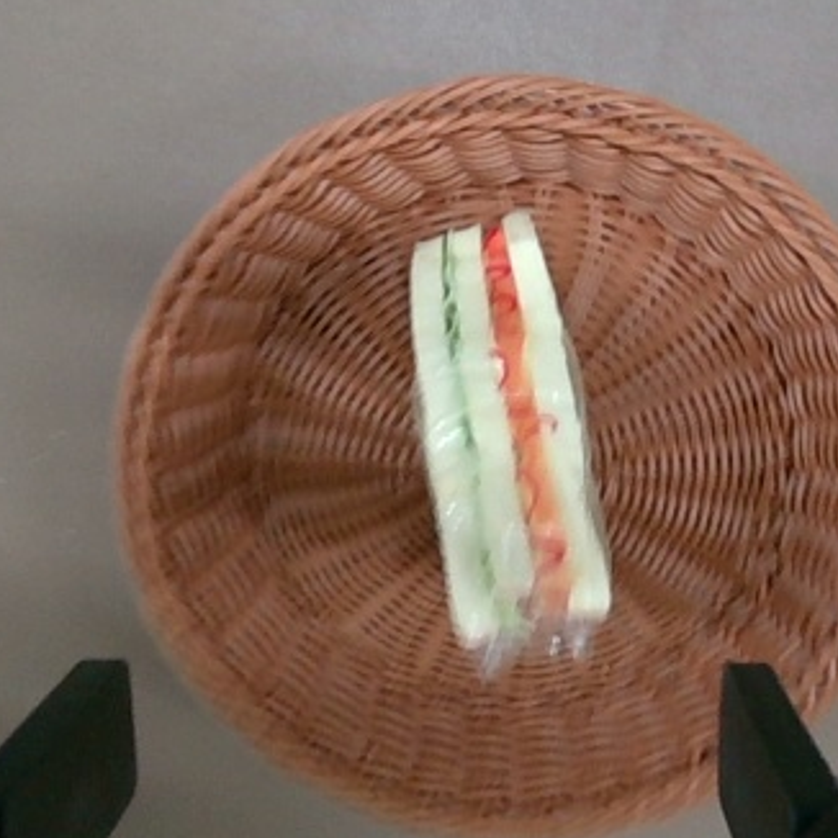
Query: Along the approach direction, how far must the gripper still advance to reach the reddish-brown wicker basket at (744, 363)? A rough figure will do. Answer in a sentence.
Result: Projected onto the approach axis, the distance from the fingertips to the reddish-brown wicker basket comes to 9 inches.
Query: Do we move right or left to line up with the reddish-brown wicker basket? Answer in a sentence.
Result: In the photo, the reddish-brown wicker basket is found to the right of the gripper.
